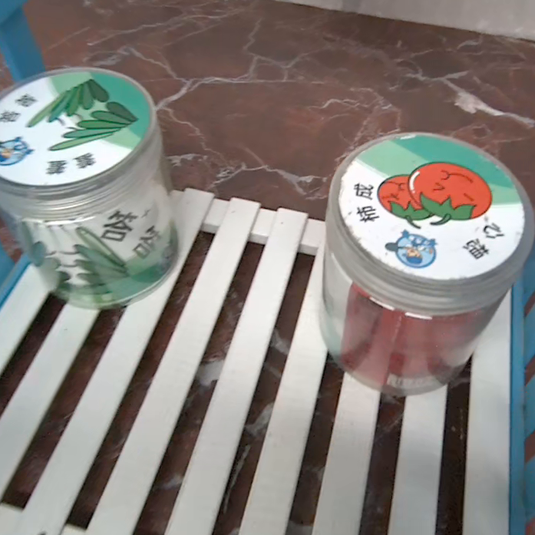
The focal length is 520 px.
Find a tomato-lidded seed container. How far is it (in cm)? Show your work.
Position in the image: (429, 216)
Edge pixels: (351, 374), (466, 144)
Span in pixels = sqrt((466 - 351)^2 + (374 - 144)^2) = 257 px
Actual span ≈ 11.3 cm
Distance from the camera = focal length * actual span / span in pixels = 520 * 11.3 / 257 = 22.9 cm
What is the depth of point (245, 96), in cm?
42.2
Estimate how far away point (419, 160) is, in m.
0.228
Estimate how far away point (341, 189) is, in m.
0.217
